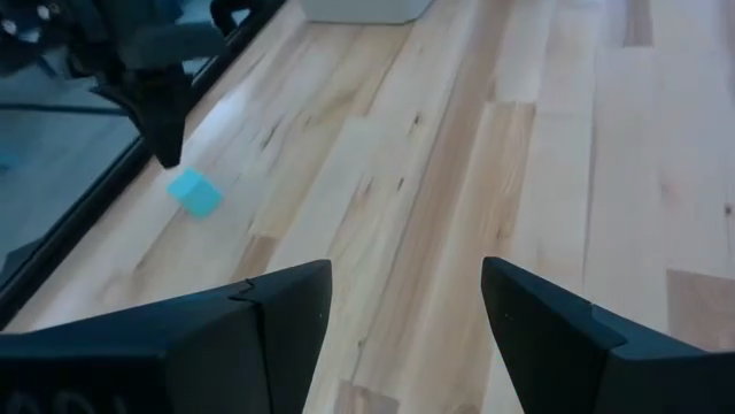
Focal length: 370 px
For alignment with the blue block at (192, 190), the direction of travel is left.
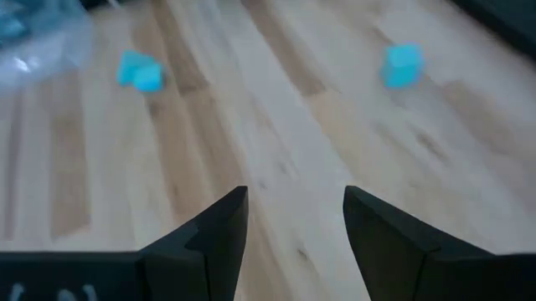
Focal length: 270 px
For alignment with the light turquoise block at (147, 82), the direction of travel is left.
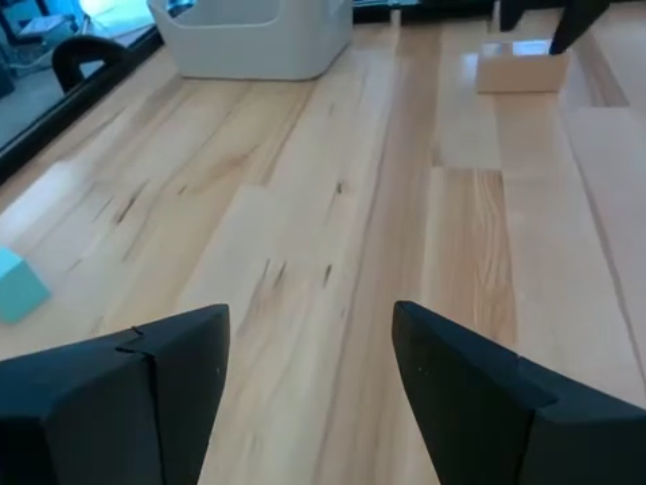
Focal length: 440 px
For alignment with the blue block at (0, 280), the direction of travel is left.
